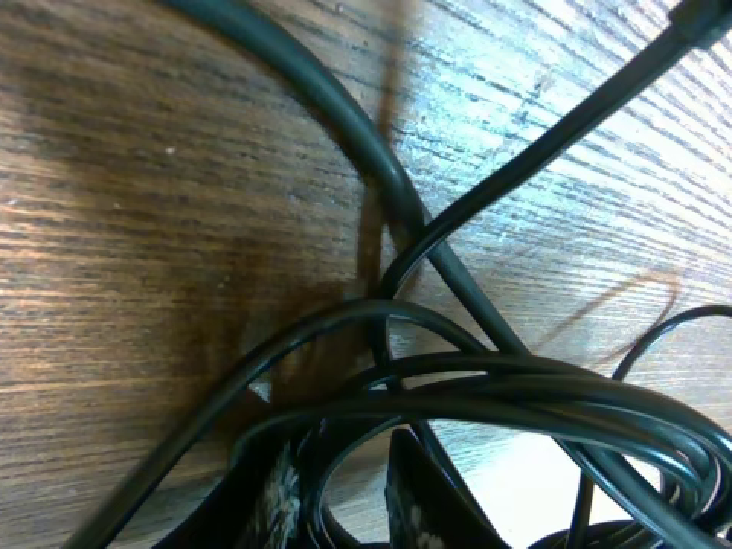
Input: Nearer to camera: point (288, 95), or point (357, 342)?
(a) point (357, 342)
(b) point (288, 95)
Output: (b) point (288, 95)
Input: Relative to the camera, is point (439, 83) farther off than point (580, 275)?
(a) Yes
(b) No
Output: (b) No
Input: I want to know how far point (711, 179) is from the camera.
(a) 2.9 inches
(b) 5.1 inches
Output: (b) 5.1 inches
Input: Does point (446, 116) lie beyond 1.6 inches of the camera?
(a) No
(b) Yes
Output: (b) Yes
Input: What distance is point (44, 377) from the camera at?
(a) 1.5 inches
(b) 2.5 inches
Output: (b) 2.5 inches
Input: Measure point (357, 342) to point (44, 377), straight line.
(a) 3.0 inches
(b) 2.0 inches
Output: (b) 2.0 inches
